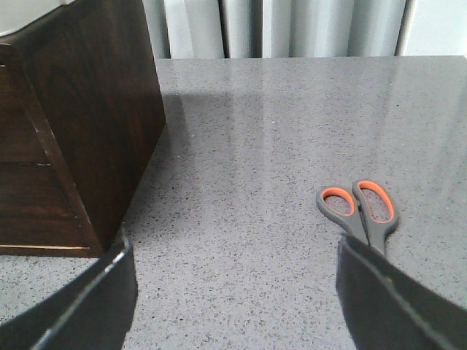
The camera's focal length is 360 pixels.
- Which way is the drawer at column 36, row 215 from the fingertips, left or right, and how far in cm?
- left by 16.9 cm
- Advance the TCP 40 cm along its approach direction: would it remain short of the drawer at column 36, row 215? (Y/N)
- N
- Is the scissors less than 56 cm away from the gripper tips or not? (Y/N)
- Y
